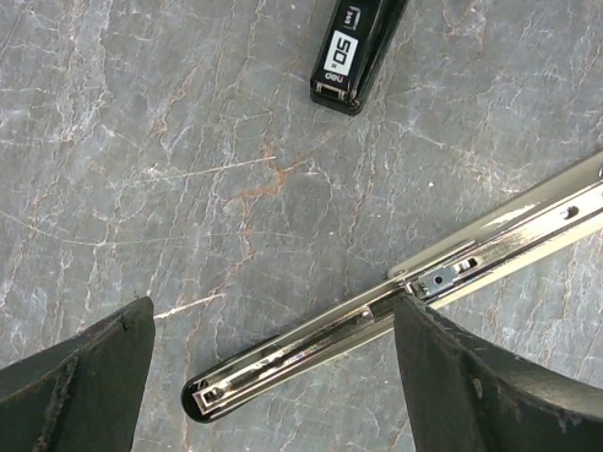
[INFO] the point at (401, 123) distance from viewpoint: 28.3 cm
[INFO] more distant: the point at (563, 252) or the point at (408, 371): The point at (563, 252)
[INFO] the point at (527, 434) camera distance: 7.0 cm
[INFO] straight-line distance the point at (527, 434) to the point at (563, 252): 22.7 cm
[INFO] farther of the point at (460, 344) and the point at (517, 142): The point at (517, 142)
